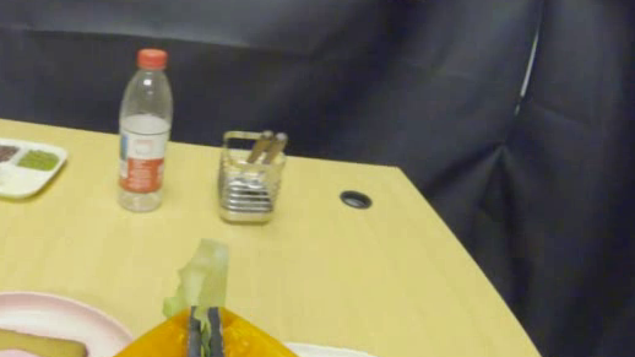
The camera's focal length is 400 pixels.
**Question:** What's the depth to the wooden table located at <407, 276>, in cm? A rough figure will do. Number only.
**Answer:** 49

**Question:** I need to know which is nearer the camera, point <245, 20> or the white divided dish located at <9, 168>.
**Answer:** white divided dish located at <9, 168>

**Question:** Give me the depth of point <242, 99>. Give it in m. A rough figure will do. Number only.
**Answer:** 0.82

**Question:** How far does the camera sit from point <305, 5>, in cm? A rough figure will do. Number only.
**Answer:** 75

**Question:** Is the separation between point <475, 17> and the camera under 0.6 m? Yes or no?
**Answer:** no

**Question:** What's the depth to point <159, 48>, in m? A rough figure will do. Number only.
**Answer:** 0.72

